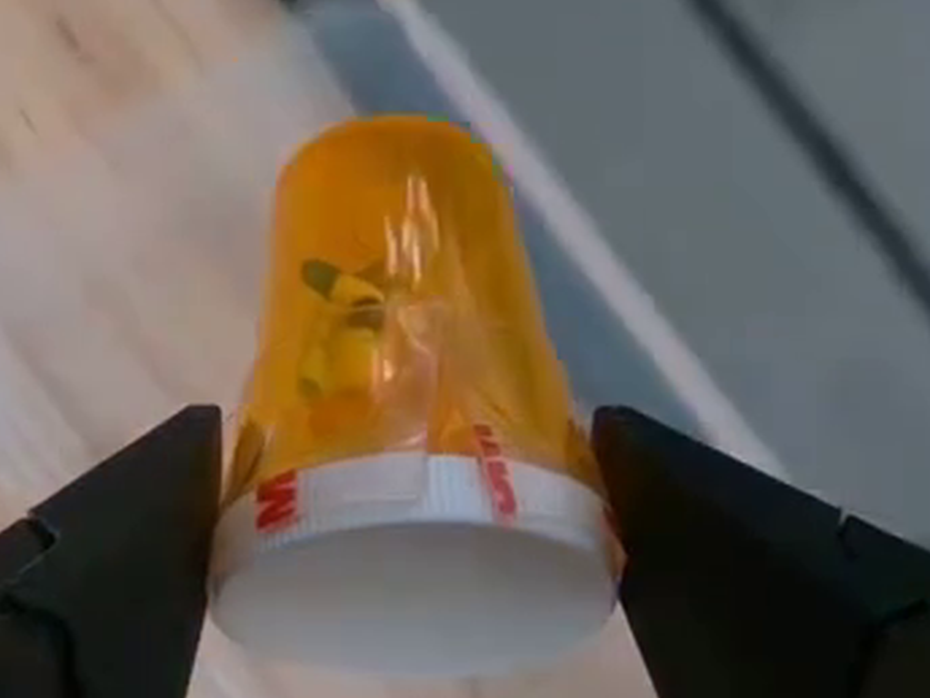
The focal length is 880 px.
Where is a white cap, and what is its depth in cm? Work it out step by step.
Pixel: (417, 588)
Endpoints: (214, 564), (615, 564)
Apparent span = 615 - 214 = 401 px
Physical span ~ 4.1 cm
Depth = focal length * physical span / apparent span = 880 * 4.1 / 401 = 9.0 cm
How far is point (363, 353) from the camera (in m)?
0.098
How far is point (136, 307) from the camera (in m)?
0.256
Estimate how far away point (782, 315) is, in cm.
104.7
